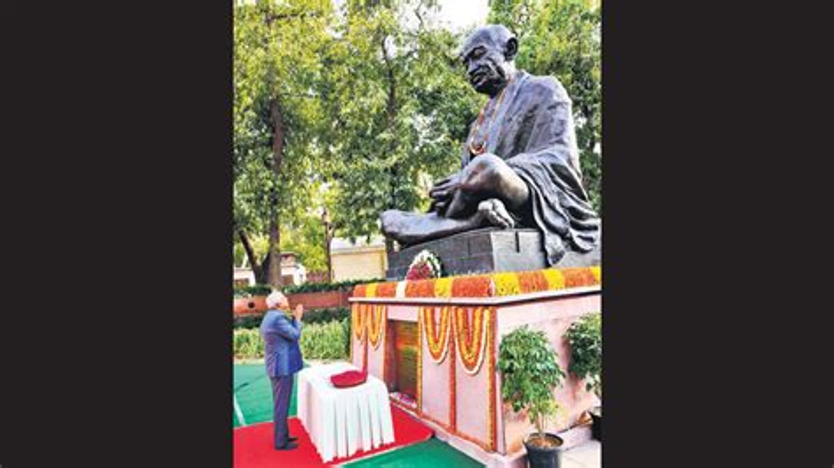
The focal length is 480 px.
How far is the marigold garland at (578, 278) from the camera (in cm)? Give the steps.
Edges: (563, 278), (600, 276)
True span ≈ 32.7 cm
Span in pixels = √((600 − 563)² + (278 − 276)²) = 37 px
Distance = focal length × true span / span in pixels = 480 × 32.7 / 37 = 424.2 cm
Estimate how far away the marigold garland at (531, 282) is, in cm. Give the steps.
Edges: (519, 281), (547, 281)
True span ≈ 22.2 cm
Span in pixels = 547 − 519 = 28 px
Distance = focal length × true span / span in pixels = 480 × 22.2 / 28 = 380.6 cm
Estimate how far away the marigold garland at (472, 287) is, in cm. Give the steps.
Edges: (452, 288), (491, 287)
True span ≈ 30.5 cm
Span in pixels = √((491 − 452)² + (288 − 287)²) = 39 px
Distance = focal length × true span / span in pixels = 480 × 30.5 / 39 = 375.4 cm
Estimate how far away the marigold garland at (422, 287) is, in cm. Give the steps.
Edges: (405, 288), (434, 288)
True span ≈ 27.7 cm
Span in pixels = 434 − 405 = 29 px
Distance = focal length × true span / span in pixels = 480 × 27.7 / 29 = 458.5 cm
